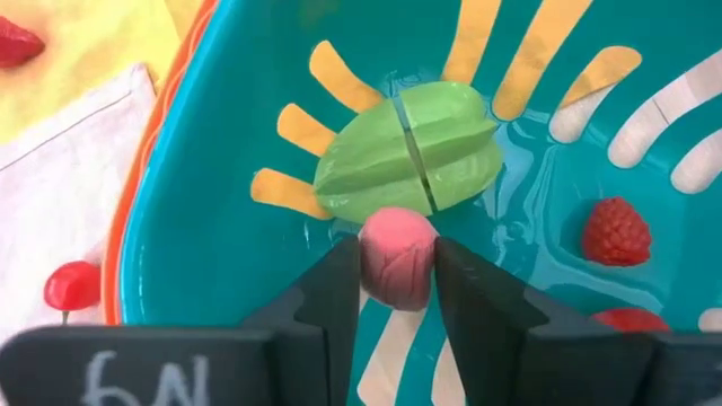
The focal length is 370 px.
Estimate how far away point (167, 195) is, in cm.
10.0
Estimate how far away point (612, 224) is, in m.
0.15
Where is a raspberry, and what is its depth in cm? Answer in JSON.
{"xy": [616, 231], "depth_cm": 14.7}
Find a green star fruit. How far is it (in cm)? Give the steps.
Position in the image: (410, 167)
Endpoints: (314, 193), (496, 120)
Apparent size = sqrt((496 - 314)**2 + (193 - 120)**2) = 196 px
Actual size ~ 7.8 cm
Depth = focal length * actual size / apparent size = 370 * 7.8 / 196 = 14.7 cm
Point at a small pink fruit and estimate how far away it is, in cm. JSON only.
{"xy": [397, 255], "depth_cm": 10.2}
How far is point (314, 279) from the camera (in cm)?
7.9
